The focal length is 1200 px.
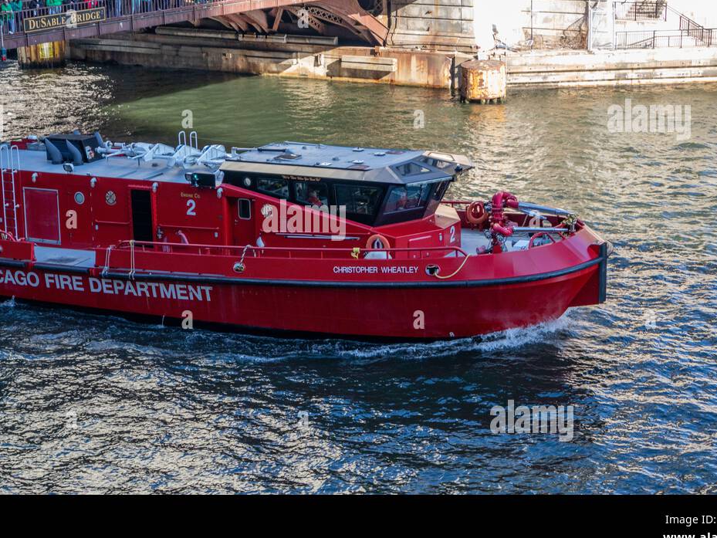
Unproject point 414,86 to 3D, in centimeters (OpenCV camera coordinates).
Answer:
(292, -962, 6338)

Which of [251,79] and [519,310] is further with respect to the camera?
[251,79]

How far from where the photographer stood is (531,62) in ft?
205

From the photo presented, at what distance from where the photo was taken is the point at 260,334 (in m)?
30.7

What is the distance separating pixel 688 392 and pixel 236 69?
44.3m

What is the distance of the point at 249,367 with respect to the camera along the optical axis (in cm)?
2917

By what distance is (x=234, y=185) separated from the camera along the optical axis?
30524mm

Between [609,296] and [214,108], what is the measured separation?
96.9 ft

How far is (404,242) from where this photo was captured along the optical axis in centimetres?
2987

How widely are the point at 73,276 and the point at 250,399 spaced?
692 centimetres

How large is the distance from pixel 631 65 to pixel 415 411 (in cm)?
3983

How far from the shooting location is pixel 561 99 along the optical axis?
59.6 metres

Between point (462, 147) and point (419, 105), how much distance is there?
873 cm

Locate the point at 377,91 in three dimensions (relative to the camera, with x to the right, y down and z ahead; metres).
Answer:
(0.95, -9.17, 62.17)

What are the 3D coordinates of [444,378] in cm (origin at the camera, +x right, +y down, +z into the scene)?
(203, 258, 2843)

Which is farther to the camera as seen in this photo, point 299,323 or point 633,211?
point 633,211

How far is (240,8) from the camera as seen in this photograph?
55.7 meters

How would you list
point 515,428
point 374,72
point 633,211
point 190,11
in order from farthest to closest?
point 374,72, point 190,11, point 633,211, point 515,428

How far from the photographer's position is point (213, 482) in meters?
24.2

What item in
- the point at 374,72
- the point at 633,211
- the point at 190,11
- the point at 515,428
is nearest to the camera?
the point at 515,428

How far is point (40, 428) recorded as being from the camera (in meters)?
26.3

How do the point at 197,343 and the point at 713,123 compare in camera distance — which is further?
the point at 713,123

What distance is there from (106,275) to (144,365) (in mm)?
3067
